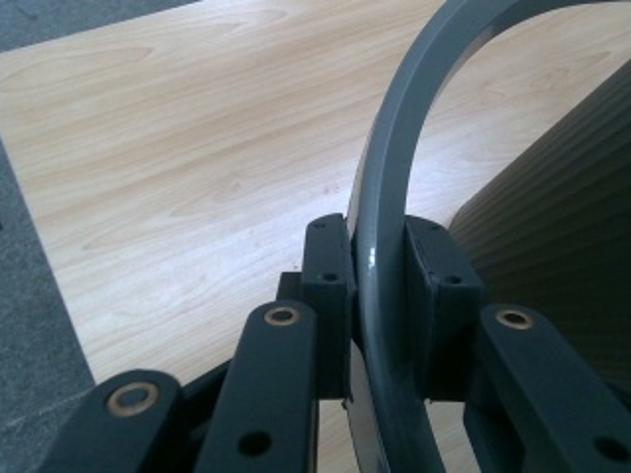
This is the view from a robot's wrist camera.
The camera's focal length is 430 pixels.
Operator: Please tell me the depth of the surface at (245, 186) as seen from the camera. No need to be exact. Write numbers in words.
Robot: Forty centimetres.
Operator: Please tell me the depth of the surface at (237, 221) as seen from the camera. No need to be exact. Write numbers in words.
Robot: Thirty-nine centimetres.
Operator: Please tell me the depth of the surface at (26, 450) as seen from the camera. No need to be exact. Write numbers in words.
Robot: Eighty-six centimetres.
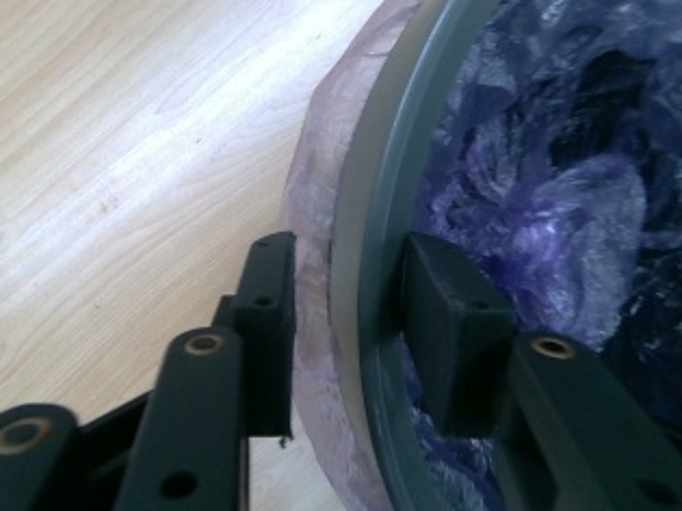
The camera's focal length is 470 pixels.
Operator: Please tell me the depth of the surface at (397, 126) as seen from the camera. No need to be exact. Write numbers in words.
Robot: Nine centimetres.
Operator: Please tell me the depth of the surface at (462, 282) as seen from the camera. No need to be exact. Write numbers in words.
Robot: Nine centimetres.
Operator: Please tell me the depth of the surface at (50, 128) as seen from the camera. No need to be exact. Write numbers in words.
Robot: Thirty-five centimetres.
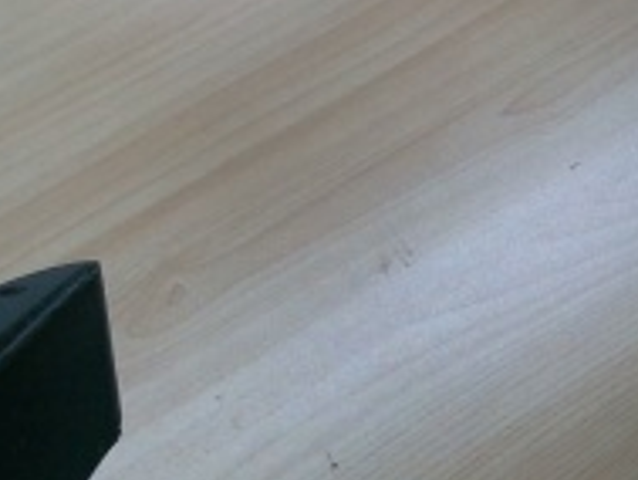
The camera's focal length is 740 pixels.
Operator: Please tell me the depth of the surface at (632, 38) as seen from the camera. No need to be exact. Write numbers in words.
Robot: Thirty-two centimetres.
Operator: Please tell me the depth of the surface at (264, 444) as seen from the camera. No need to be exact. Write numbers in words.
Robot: Twenty-seven centimetres.
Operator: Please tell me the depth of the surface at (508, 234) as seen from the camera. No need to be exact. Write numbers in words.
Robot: Twenty-nine centimetres.
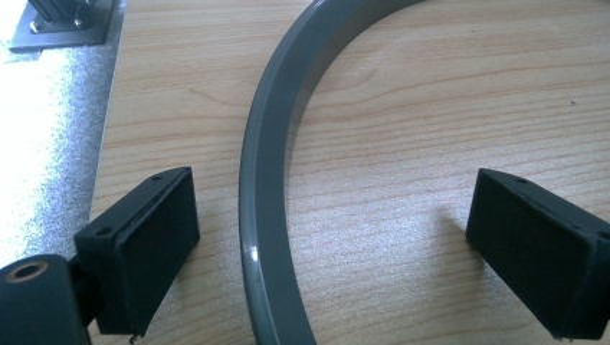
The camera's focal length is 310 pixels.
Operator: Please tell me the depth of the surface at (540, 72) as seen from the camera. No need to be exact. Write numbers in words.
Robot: Thirteen centimetres.
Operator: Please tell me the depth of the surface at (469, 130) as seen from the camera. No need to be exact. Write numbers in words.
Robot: Twelve centimetres.
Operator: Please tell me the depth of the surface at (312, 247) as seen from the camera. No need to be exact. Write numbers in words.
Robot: Ten centimetres.
